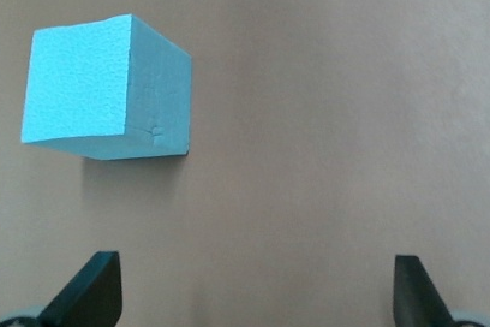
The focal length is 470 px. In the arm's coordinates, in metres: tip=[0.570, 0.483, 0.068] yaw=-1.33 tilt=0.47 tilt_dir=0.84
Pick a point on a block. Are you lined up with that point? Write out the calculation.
Block: at (109, 81)
Going straight down, the gripper lands at: (311, 251)
Gap right in the image: about -0.079 m
Gap up in the image: about 0.079 m
Image right, in the arm's axes = (cos(yaw), sin(yaw)) = (cos(-1.33), sin(-1.33)) = (0.238, -0.971)
Image up, in the arm's axes = (-sin(yaw), cos(yaw)) = (0.971, 0.238)
Move = gap right * image right + gap up * image up = -0.079 * (0.238, -0.971) + 0.079 * (0.971, 0.238) = (0.058, 0.096) m
Goal = tip + move = (0.570, 0.483) + (0.058, 0.096) = (0.628, 0.579) m
Length of the move = sqrt(0.058^2 + 0.096^2) = 0.112 m
Lined up (within 0.02 m)? 0.112 >= 0.02, so no
